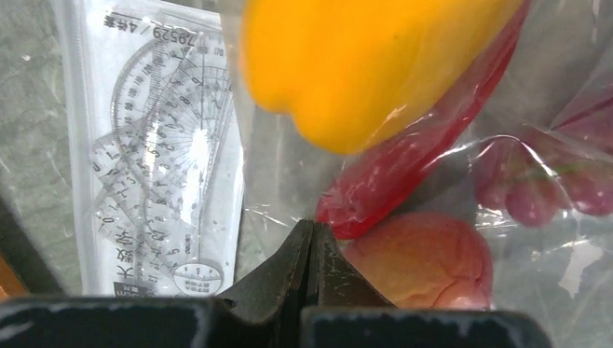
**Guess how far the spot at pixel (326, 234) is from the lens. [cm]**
approximately 12.2 cm

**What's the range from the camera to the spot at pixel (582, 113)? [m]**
approximately 0.160 m

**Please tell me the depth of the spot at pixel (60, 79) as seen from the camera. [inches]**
approximately 7.1 in

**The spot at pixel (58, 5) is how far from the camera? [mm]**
approximately 165 mm

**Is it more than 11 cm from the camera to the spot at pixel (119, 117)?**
yes

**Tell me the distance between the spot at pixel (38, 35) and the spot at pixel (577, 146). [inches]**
approximately 9.1 in

